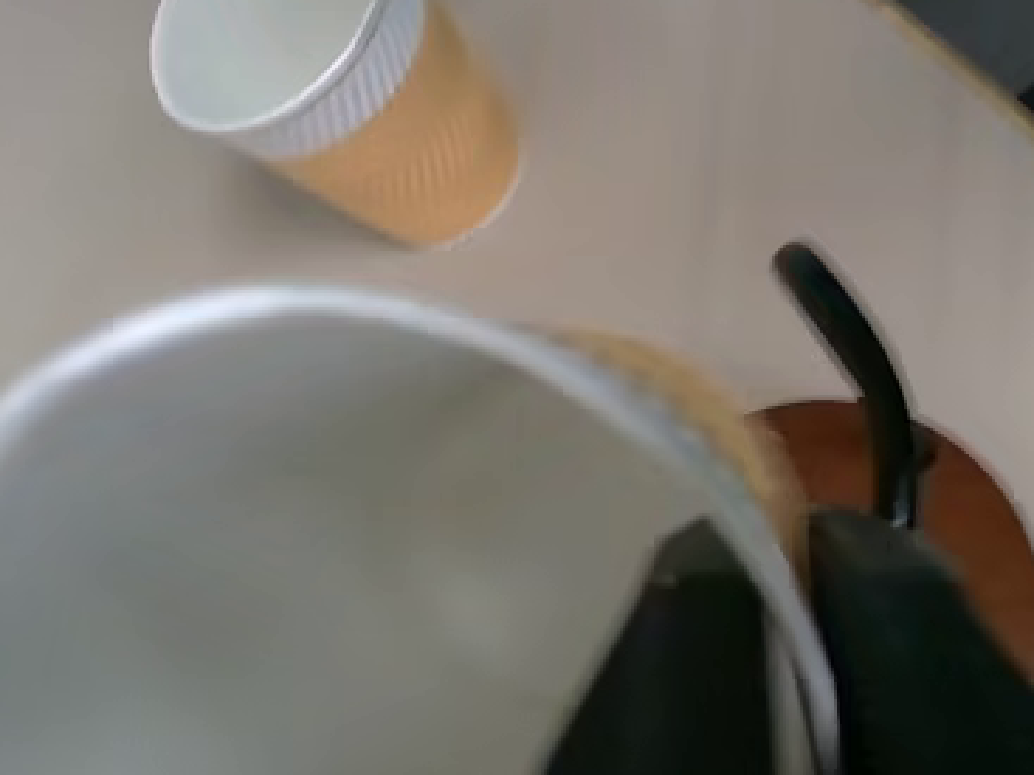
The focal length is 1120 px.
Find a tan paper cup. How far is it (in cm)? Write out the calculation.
Pixel: (294, 52)
Edge pixels: (236, 147), (443, 10)
Apparent size = √((443 − 236)² + (147 − 10)²) = 248 px
True size ≈ 6.4 cm
Distance from the camera = focal length × true size ÷ apparent size = 1120 × 6.4 ÷ 248 = 28.9 cm
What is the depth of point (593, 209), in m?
0.326
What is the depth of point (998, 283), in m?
0.274
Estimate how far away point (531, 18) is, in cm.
35.5
